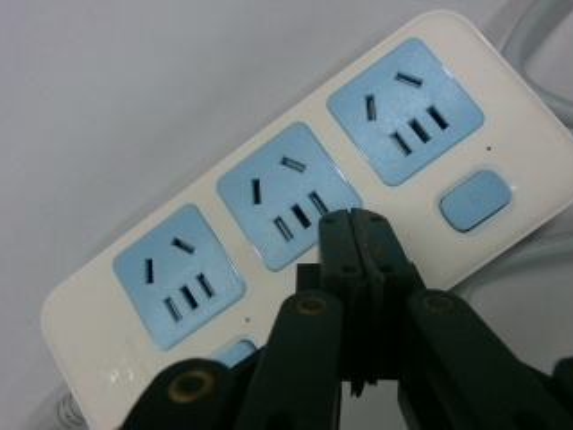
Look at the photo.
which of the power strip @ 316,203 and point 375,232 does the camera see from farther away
the power strip @ 316,203
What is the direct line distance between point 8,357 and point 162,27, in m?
0.153 m
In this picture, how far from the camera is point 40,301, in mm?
169 mm
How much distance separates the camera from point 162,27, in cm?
17.3 cm
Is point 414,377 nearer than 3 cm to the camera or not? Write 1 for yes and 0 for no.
0
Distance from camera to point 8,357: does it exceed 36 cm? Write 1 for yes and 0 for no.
0
